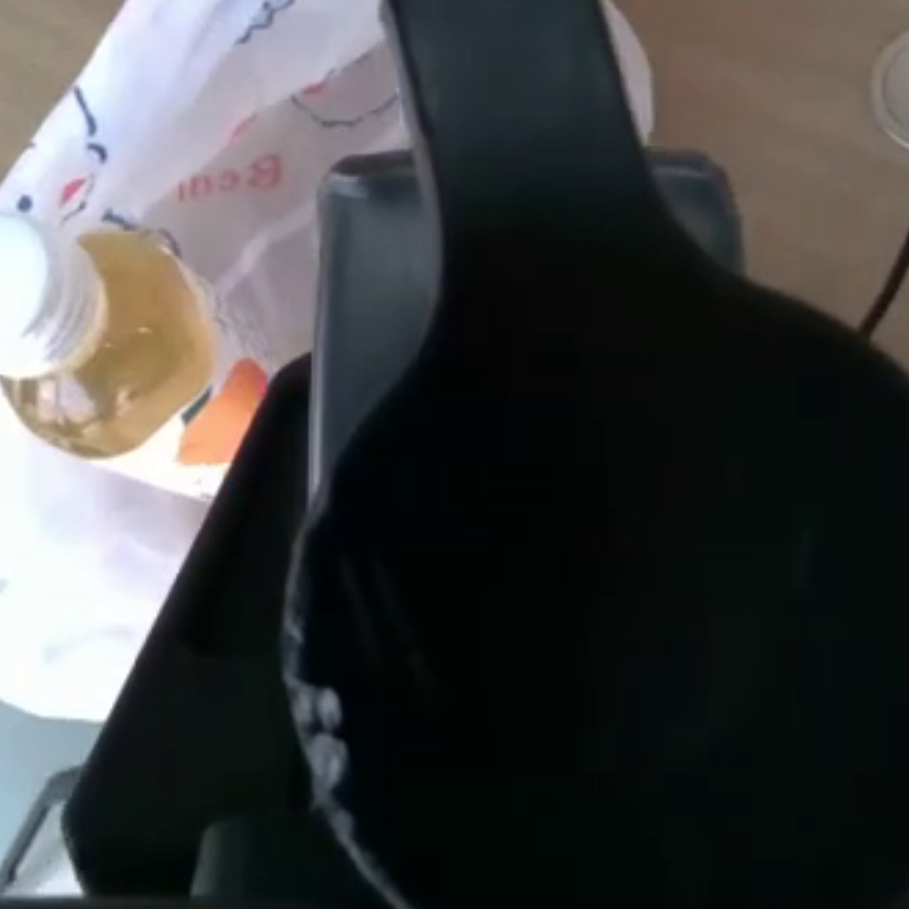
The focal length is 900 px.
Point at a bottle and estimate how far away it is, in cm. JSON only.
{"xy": [78, 315], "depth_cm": 22.0}
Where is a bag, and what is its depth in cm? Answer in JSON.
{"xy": [4, 544], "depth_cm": 30.7}
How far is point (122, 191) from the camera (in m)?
0.26
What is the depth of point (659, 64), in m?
0.39
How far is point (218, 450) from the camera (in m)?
0.27
